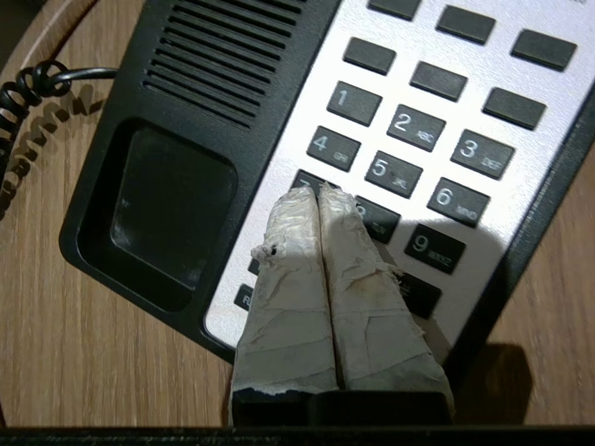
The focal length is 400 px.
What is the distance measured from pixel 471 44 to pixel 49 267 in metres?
0.20

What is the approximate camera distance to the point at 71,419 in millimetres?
179

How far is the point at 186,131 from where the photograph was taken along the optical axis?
14.0 cm

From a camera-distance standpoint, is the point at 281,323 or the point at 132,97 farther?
the point at 132,97

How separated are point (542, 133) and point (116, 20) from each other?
0.19 meters

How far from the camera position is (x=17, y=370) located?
0.612ft

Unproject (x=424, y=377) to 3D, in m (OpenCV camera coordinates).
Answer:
(0.023, 0.028, 0.072)

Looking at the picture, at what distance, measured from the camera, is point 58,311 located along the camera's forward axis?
0.18 meters

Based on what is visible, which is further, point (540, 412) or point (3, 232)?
point (3, 232)

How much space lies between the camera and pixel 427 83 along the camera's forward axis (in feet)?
0.39

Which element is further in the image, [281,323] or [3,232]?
[3,232]

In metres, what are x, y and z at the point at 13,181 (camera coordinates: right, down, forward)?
(-0.144, -0.021, 0.195)

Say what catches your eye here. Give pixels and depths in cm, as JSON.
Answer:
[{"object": "keypad", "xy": [416, 143], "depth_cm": 12.0}]

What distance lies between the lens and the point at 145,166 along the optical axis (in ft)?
0.50

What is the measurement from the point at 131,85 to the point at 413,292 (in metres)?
0.12

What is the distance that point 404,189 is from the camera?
0.12 metres

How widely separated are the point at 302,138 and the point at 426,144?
38 millimetres

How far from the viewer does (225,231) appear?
13.8cm
